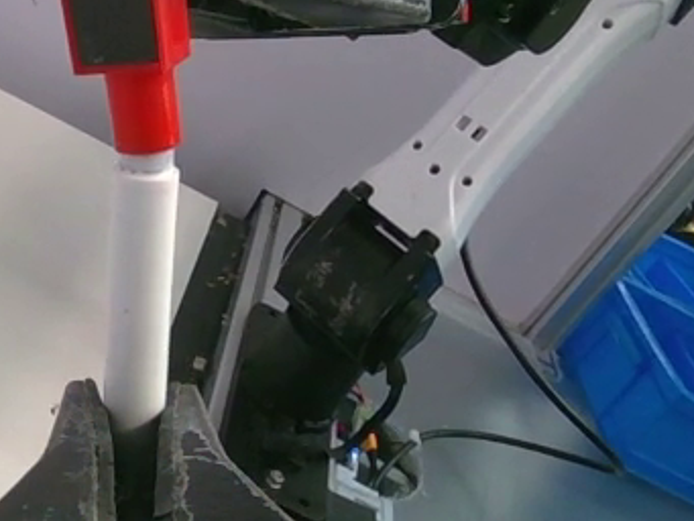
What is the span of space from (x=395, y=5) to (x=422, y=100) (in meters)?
0.662

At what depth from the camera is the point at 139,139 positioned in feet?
0.345

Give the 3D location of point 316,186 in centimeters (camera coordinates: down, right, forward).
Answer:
(-7.0, -3.3, 85.0)

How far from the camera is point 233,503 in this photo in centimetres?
8.9

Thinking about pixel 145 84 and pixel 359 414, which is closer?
pixel 145 84

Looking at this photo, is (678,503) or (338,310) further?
(678,503)

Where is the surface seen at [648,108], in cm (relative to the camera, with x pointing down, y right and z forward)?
(-12.5, 24.3, 80.7)

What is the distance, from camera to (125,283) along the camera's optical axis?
0.111 metres

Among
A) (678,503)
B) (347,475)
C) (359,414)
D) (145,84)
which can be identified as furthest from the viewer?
(678,503)

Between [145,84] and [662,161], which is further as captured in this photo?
[662,161]

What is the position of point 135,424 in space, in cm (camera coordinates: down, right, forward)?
(2.3, -2.9, 11.7)

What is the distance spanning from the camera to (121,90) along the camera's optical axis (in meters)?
0.103

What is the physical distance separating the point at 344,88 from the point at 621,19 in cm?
32.7

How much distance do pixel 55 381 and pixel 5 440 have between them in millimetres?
63

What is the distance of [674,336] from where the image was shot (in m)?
0.909

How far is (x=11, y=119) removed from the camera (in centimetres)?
71.2

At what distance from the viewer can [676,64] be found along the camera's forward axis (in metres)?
0.789

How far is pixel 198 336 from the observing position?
1.983ft

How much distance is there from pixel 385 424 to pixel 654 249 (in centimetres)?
61.0

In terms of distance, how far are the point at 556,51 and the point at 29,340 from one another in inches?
13.24

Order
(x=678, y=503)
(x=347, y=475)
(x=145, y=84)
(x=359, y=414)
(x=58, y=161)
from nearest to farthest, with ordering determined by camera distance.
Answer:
(x=145, y=84)
(x=347, y=475)
(x=359, y=414)
(x=58, y=161)
(x=678, y=503)

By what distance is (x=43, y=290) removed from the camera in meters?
0.545

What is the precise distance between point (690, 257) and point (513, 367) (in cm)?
40.9
